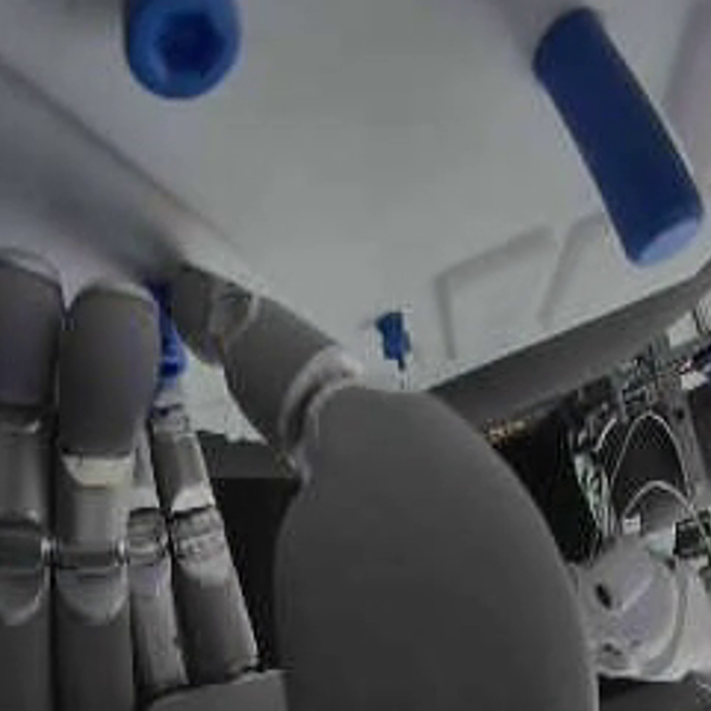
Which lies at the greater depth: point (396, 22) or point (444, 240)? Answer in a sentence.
Of point (396, 22) and point (444, 240), the camera is farther from point (444, 240).
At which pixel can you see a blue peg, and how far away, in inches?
(184, 13), 1.3 inches
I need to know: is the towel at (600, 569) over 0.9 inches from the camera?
I can't spot any towel.
